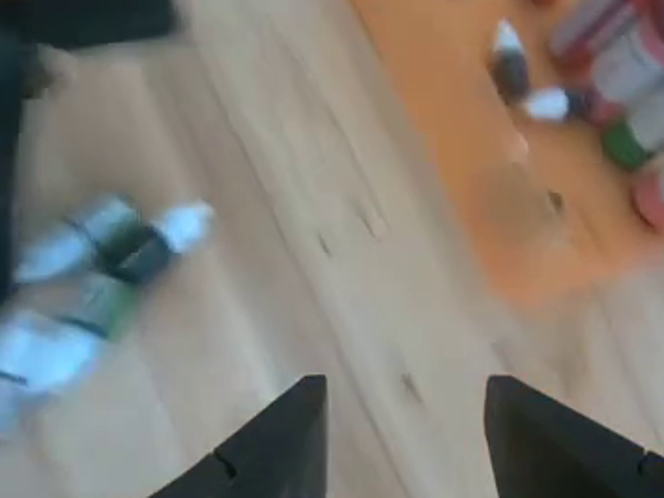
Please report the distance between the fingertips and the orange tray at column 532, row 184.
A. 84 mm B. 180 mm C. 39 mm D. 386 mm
B. 180 mm
